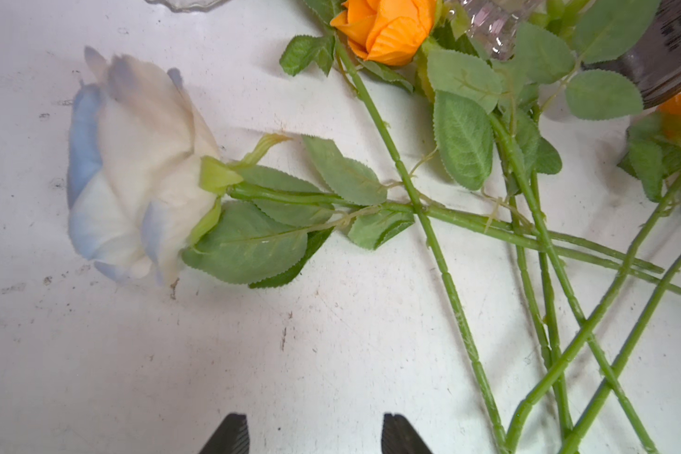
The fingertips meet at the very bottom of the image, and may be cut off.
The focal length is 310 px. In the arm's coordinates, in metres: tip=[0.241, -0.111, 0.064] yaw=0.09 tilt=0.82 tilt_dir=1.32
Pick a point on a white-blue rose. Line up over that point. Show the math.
White-blue rose: at (135, 175)
Where the gripper would land: (272, 407)
Error right in the image ≈ -0.058 m
Error up in the image ≈ 0.070 m
Image right, in the arm's axes = (cos(yaw), sin(yaw)) = (cos(0.09), sin(0.09)) = (0.996, 0.090)
Image up, in the arm's axes = (-sin(yaw), cos(yaw)) = (-0.090, 0.996)
Move = error right × image right + error up × image up = -0.058 × (0.996, 0.090) + 0.070 × (-0.090, 0.996) = (-0.064, 0.065) m
New position = tip + move = (0.241, -0.111) + (-0.064, 0.065) = (0.177, -0.046) m
Distance to move = √((-0.064)² + 0.065²) = 0.091 m
Lined up before the move (within 0.02 m)? 0.091 ≥ 0.02, so no
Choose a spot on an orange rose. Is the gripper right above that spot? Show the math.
Orange rose: at (389, 19)
Where the gripper would land: (272, 407)
Error right in the image ≈ 0.049 m
Error up in the image ≈ 0.190 m
Image right, in the arm's axes = (cos(yaw), sin(yaw)) = (cos(0.09), sin(0.09)) = (0.996, 0.090)
Image up, in the arm's axes = (-sin(yaw), cos(yaw)) = (-0.090, 0.996)
Move = error right × image right + error up × image up = 0.049 × (0.996, 0.090) + 0.190 × (-0.090, 0.996) = (0.032, 0.194) m
New position = tip + move = (0.241, -0.111) + (0.032, 0.194) = (0.273, 0.083) m
Distance to move = √(0.032² + 0.194²) = 0.197 m
Lined up (within 0.02 m)? 0.197 ≥ 0.02, so no
